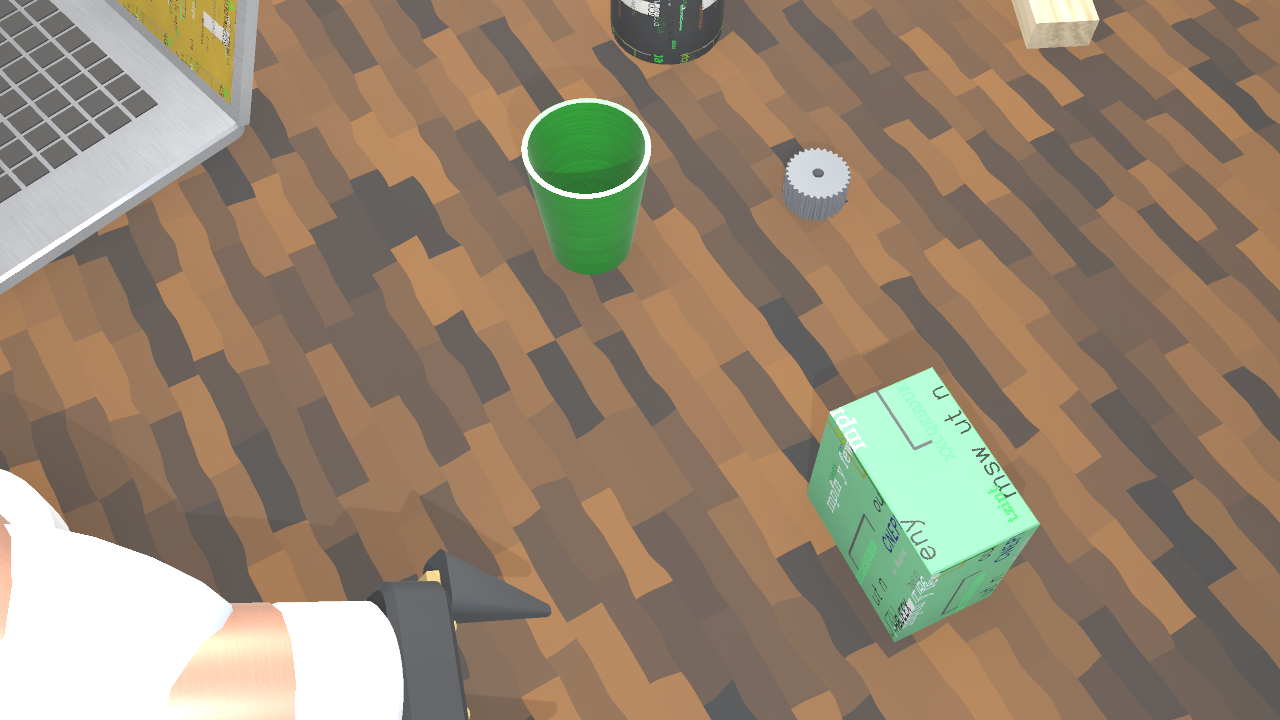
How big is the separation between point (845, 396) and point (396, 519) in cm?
24.9

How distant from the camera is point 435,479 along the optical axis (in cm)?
66.3

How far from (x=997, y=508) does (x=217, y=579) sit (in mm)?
381

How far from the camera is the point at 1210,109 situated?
795 mm

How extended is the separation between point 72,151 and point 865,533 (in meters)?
0.520

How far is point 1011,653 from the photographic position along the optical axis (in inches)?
24.26

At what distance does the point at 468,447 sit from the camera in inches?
26.47

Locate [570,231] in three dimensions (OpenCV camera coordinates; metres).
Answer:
(-0.038, -0.070, 0.686)

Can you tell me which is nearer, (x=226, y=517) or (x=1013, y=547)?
(x=1013, y=547)

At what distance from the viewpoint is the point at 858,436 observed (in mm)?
573

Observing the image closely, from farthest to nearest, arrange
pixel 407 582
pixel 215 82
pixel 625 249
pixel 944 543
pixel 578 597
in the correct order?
pixel 215 82, pixel 625 249, pixel 578 597, pixel 944 543, pixel 407 582

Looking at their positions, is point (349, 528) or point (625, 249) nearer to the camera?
point (349, 528)

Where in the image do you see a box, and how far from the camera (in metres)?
(917, 503), 0.556 metres

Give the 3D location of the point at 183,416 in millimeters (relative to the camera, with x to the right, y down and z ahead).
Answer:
(-247, 31, 681)

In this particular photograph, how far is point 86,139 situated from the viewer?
76.3cm

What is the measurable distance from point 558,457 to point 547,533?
44 mm

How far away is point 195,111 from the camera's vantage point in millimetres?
776

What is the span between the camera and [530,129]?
675mm
